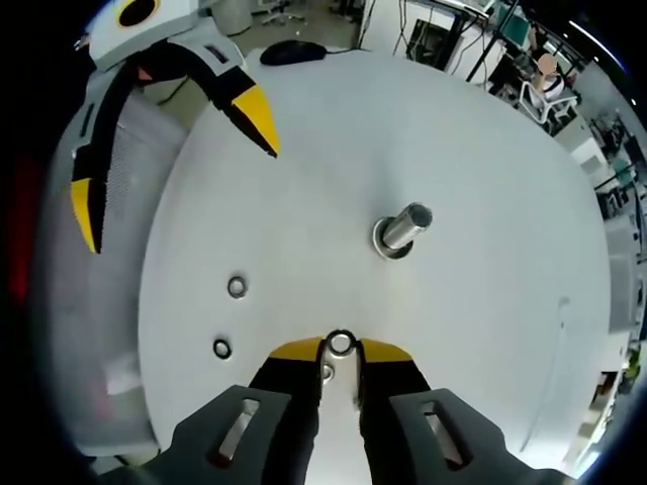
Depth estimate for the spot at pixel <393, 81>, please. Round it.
That's 25 centimeters.
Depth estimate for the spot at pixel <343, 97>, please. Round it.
That's 23 centimeters.
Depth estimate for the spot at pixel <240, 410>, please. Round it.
That's 5 centimeters.
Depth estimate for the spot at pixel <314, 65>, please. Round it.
That's 25 centimeters.
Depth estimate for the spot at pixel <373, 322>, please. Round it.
That's 17 centimeters.
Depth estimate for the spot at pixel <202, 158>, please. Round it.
That's 20 centimeters.
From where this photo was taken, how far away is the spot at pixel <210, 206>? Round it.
The depth is 18 centimeters.
